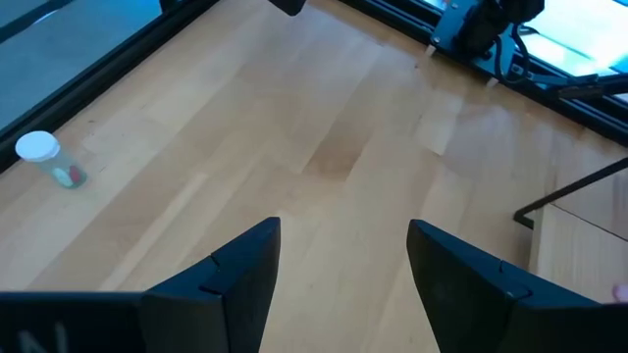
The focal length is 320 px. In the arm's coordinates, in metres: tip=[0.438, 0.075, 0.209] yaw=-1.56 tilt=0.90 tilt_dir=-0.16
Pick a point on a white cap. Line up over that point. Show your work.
White cap: at (37, 145)
Where the gripper would land: (282, 316)
Error right in the picture: about -0.214 m
Error up in the picture: about 0.116 m
Picture right, in the arm's axes = (cos(yaw), sin(yaw)) = (cos(-1.56), sin(-1.56)) = (0.011, -1.000)
Picture up, in the arm's axes = (-sin(yaw), cos(yaw)) = (1.000, 0.011)
Move = error right * picture right + error up * picture up = -0.214 * (0.011, -1.000) + 0.116 * (1.000, 0.011) = (0.114, 0.215) m
New position = tip + move = (0.438, 0.075) + (0.114, 0.215) = (0.552, 0.290) m
Distance to move = sqrt(0.114^2 + 0.215^2) = 0.243 m
Lined up before the move (within 0.02 m)? 0.243 >= 0.02, so no
